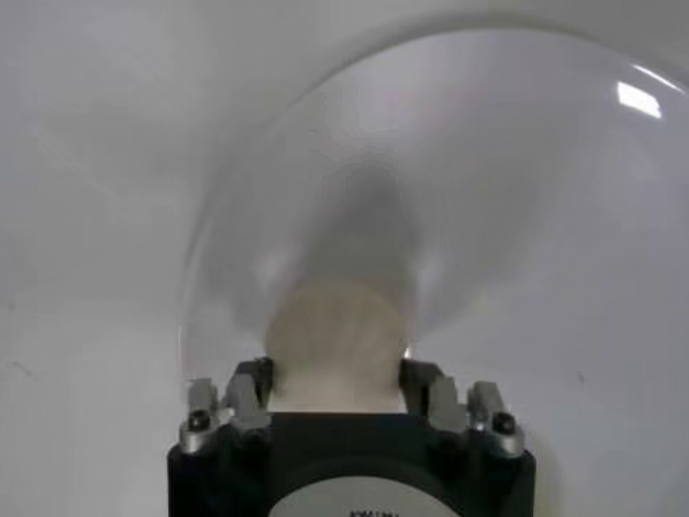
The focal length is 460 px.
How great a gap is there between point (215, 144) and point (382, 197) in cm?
9.6

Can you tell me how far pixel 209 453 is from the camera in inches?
5.62

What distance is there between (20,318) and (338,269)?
0.182 metres

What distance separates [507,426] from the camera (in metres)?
0.158

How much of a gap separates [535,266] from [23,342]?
28.7 cm

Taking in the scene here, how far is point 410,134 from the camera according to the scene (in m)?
0.240

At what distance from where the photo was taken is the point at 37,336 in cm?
24.6

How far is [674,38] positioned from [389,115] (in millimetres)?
164

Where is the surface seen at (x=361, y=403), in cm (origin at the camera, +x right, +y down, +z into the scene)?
(0.8, 7.2, 22.9)

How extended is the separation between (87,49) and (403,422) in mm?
253

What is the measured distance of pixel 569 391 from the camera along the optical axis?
0.845 ft

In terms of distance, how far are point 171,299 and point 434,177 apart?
15.7 cm

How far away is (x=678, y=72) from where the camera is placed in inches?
10.23

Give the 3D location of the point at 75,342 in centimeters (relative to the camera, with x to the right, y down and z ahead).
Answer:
(-15.1, 4.7, 24.7)

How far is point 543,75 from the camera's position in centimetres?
23.6

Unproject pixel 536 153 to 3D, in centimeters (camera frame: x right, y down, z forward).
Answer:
(10.0, -5.5, 24.7)

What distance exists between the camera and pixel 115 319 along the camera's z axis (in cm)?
24.8

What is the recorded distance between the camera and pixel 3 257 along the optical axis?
0.245 meters
